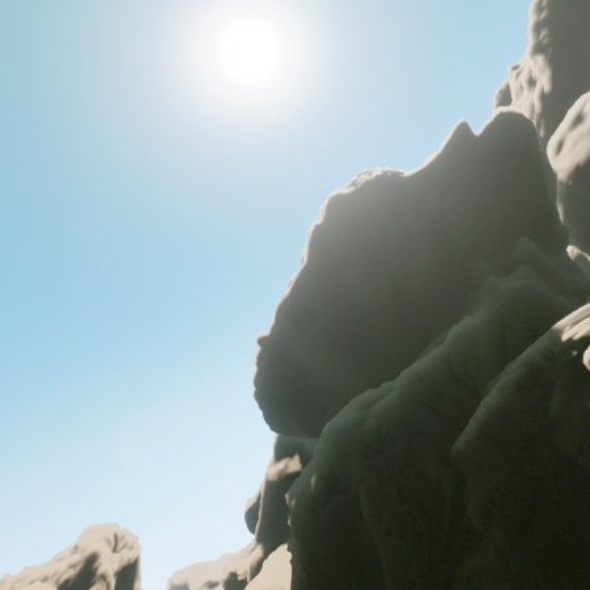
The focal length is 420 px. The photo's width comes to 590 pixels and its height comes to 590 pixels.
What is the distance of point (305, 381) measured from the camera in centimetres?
5298

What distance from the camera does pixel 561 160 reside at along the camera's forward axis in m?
80.0

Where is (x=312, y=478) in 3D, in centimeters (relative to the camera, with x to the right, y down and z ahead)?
(121, 1260, 2837)

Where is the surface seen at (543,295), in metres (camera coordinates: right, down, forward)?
(19.65, 0.05, 33.08)

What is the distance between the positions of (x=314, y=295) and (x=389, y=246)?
32.5ft

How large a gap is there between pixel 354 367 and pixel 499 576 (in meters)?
24.1

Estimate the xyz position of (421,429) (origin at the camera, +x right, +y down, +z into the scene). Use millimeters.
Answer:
(8119, 8622, 26657)

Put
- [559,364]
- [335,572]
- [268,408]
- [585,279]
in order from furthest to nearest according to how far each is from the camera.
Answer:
[268,408], [585,279], [335,572], [559,364]

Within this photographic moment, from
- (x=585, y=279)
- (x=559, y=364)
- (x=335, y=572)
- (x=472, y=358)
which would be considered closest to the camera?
(x=559, y=364)

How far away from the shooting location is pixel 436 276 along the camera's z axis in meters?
44.1

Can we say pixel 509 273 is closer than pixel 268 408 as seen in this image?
Yes

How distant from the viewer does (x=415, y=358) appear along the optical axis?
40491 mm

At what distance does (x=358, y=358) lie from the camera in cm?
4317

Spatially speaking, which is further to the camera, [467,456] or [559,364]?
[467,456]

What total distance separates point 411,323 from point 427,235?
9.88m

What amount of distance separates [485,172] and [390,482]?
119ft

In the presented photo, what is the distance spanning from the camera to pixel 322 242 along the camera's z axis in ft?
158

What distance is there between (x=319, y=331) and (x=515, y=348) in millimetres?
20615

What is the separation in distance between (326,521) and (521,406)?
1499 cm

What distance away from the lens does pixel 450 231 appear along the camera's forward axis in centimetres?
4636

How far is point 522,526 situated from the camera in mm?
20338

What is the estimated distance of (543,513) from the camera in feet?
64.2
